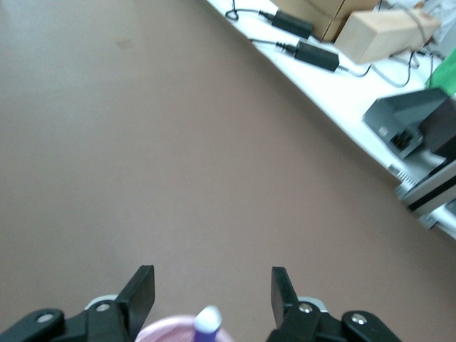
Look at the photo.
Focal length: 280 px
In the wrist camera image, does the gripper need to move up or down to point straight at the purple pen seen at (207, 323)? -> down
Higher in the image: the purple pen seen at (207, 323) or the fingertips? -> the fingertips
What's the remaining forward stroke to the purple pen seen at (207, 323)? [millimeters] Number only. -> 54
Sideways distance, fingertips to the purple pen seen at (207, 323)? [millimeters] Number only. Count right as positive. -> -8
